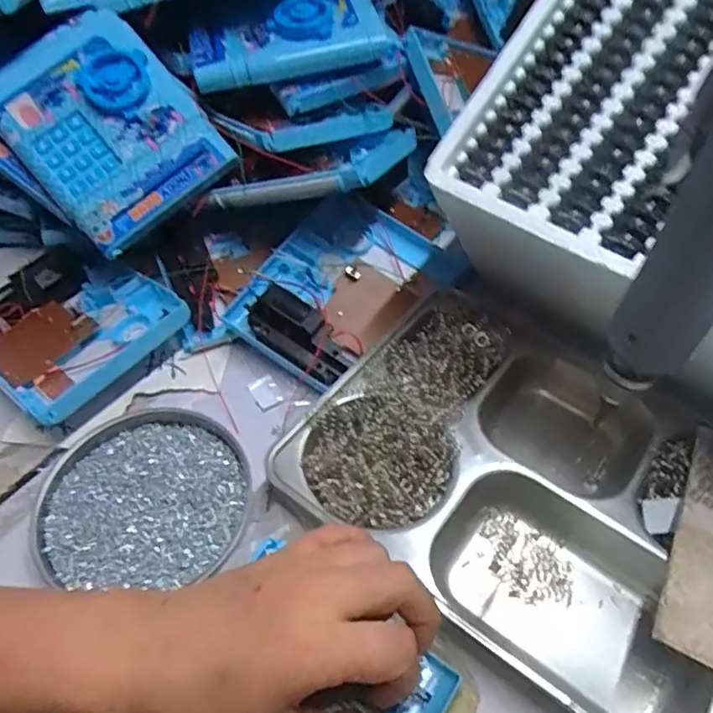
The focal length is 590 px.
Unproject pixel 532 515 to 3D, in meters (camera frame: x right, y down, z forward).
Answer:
(0.116, 0.105, 0.388)

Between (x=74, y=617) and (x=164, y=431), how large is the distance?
179 mm

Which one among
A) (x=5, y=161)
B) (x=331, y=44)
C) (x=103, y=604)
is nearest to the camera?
(x=103, y=604)

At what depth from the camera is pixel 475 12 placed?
629mm

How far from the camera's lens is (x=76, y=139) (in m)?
0.46

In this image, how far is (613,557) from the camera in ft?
1.22

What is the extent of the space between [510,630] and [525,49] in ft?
1.18

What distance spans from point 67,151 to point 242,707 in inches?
16.53

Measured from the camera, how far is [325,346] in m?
0.45

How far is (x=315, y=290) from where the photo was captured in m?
0.50

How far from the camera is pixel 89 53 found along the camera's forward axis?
468mm

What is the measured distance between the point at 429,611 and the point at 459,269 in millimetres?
314

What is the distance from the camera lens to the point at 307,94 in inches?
20.12

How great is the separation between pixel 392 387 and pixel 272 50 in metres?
0.31

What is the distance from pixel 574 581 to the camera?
0.37 meters

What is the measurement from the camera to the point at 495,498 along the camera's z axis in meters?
0.39

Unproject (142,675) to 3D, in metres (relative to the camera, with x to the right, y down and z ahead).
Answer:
(-0.090, 0.133, 0.246)

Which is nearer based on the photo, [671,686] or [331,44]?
[671,686]

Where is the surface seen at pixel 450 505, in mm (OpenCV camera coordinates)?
(59, 93, 368)

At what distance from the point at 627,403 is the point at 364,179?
243 mm

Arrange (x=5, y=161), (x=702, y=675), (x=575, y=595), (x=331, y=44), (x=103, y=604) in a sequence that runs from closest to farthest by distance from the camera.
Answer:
(x=103, y=604) → (x=702, y=675) → (x=575, y=595) → (x=5, y=161) → (x=331, y=44)

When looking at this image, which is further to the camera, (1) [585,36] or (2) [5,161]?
(2) [5,161]

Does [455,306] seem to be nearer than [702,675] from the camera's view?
No
